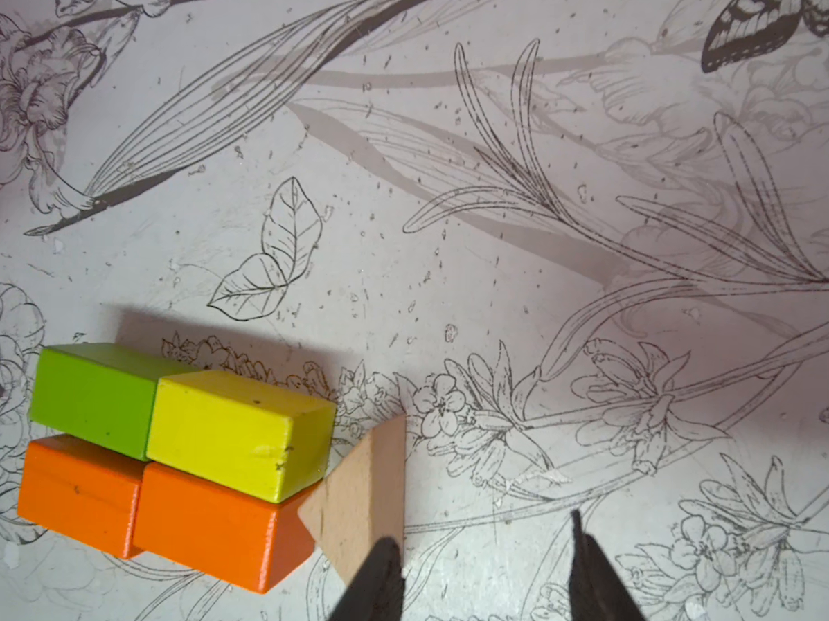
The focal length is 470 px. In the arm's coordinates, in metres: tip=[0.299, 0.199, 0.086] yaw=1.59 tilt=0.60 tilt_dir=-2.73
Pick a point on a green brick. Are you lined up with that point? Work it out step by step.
Green brick: pixel (95, 389)
Where the gripper would land if lowered vertically: (539, 466)
Gap right in the image: about -0.171 m
Gap up in the image: about 0.024 m
Image right, in the arm's axes = (cos(yaw), sin(yaw)) = (cos(1.59), sin(1.59)) = (-0.019, 1.000)
Image up, in the arm's axes = (-sin(yaw), cos(yaw)) = (-1.000, -0.019)
Move = gap right * image right + gap up * image up = -0.171 * (-0.019, 1.000) + 0.024 * (-1.000, -0.019) = (-0.021, -0.171) m
New position = tip + move = (0.299, 0.199) + (-0.021, -0.171) = (0.278, 0.028) m
Distance to move = sqrt((-0.021)^2 + (-0.171)^2) = 0.172 m
Lined up (within 0.02 m)? 0.172 >= 0.02, so no
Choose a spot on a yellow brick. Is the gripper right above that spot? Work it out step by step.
Yellow brick: pixel (242, 433)
Where the gripper would land if lowered vertically: (539, 466)
Gap right in the image: about -0.102 m
Gap up in the image: about 0.012 m
Image right, in the arm's axes = (cos(yaw), sin(yaw)) = (cos(1.59), sin(1.59)) = (-0.019, 1.000)
Image up, in the arm's axes = (-sin(yaw), cos(yaw)) = (-1.000, -0.019)
Move = gap right * image right + gap up * image up = -0.102 * (-0.019, 1.000) + 0.012 * (-1.000, -0.019) = (-0.010, -0.102) m
New position = tip + move = (0.299, 0.199) + (-0.010, -0.102) = (0.289, 0.097) m
Distance to move = sqrt((-0.010)^2 + (-0.102)^2) = 0.102 m
Lined up (within 0.02 m)? 0.102 >= 0.02, so no
